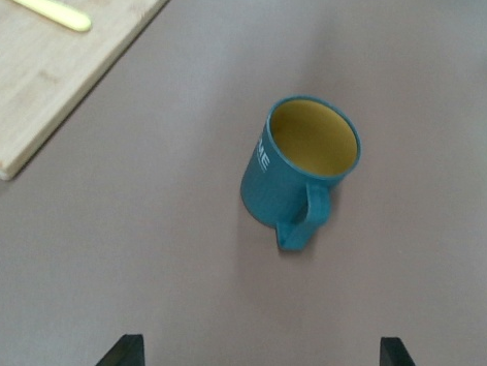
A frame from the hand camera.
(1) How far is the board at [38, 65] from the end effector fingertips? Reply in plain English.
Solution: It measures 335 mm.
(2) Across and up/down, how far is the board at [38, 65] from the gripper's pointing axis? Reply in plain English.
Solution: Move the gripper 213 mm to the left and 159 mm up.
